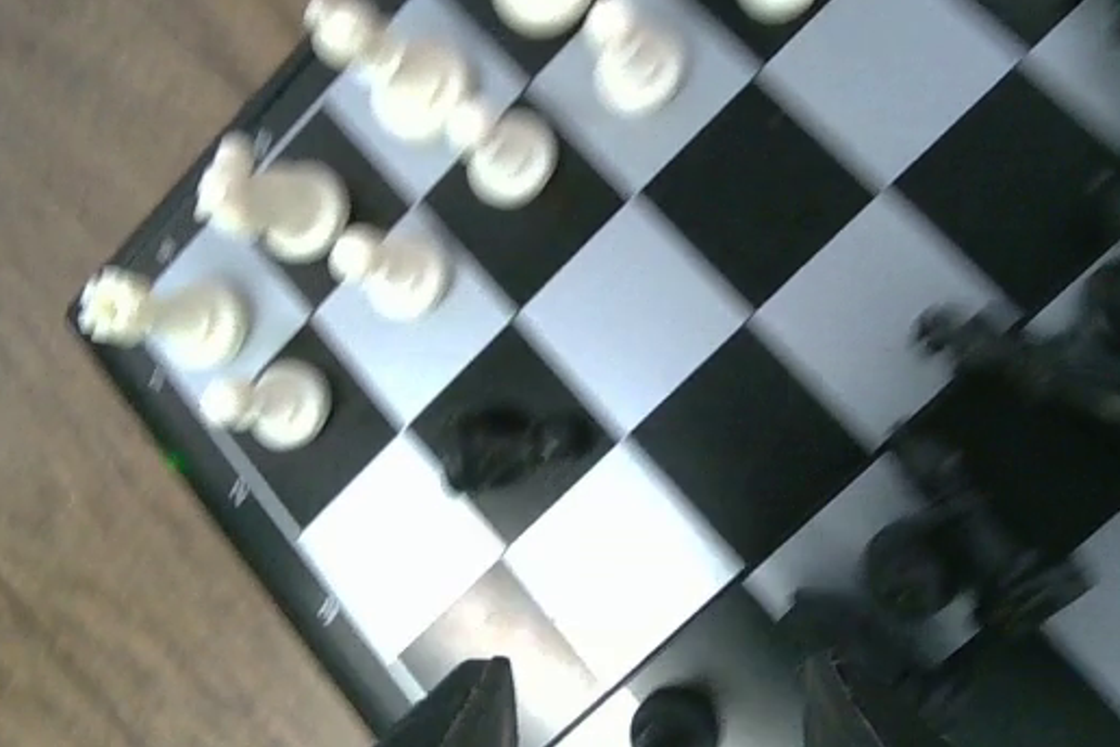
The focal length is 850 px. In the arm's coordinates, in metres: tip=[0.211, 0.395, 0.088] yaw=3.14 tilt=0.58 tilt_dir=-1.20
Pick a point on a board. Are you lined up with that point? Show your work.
Board: at (719, 274)
Where the gripper would land: (730, 631)
Gap right in the picture: about -0.001 m
Gap up in the picture: about 0.063 m
Picture right, in the arm's axes = (cos(yaw), sin(yaw)) = (cos(3.14), sin(3.14)) = (-1.000, 0.002)
Picture up, in the arm's axes = (-sin(yaw), cos(yaw)) = (-0.002, -1.000)
Move = gap right * picture right + gap up * picture up = -0.001 * (-1.000, 0.002) + 0.063 * (-0.002, -1.000) = (0.001, -0.063) m
Goal = tip + move = (0.211, 0.395) + (0.001, -0.063) = (0.212, 0.332) m
Distance to move = sqrt(0.001^2 + (-0.063)^2) = 0.063 m
Lined up (within 0.02 m)? 0.063 >= 0.02, so no
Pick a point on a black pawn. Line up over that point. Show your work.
Black pawn: at (676, 728)
Where the gripper would land: (730, 631)
Gap right in the picture: about -0.009 m
Gap up in the picture: about -0.017 m
Picture right, in the arm's axes = (cos(yaw), sin(yaw)) = (cos(3.14), sin(3.14)) = (-1.000, 0.002)
Picture up, in the arm's axes = (-sin(yaw), cos(yaw)) = (-0.002, -1.000)
Move = gap right * picture right + gap up * picture up = -0.009 * (-1.000, 0.002) + (-0.017) * (-0.002, -1.000) = (0.009, 0.017) m
Goal = tip + move = (0.211, 0.395) + (0.009, 0.017) = (0.220, 0.412) m
Distance to move = sqrt(0.009^2 + 0.017^2) = 0.019 m
Lined up already (within 0.02 m)? 0.019 < 0.02, so yes
